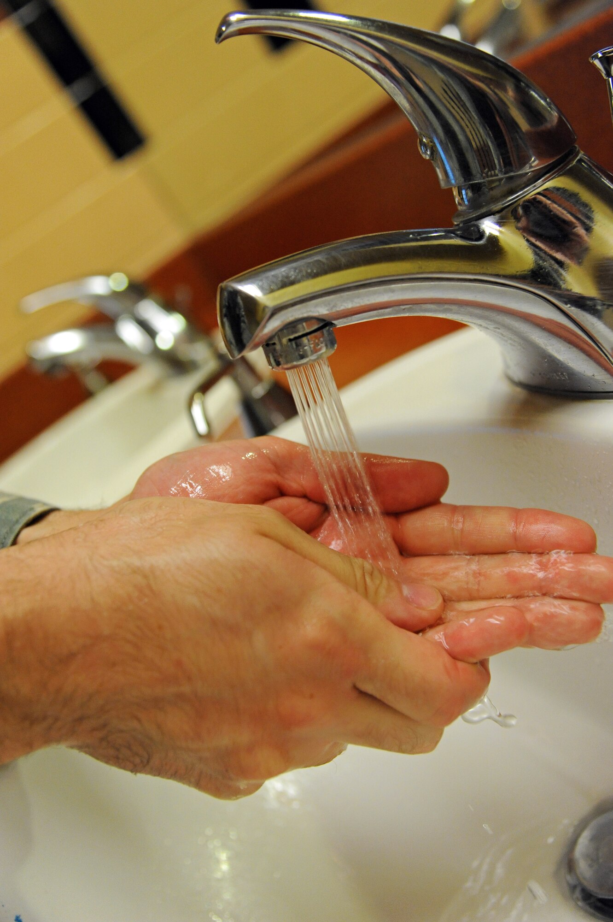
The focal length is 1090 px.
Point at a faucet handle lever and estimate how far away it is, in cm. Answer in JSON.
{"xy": [437, 93], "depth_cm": 34.7}
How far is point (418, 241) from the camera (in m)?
0.354
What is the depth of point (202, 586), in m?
0.346
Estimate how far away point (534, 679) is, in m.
0.446
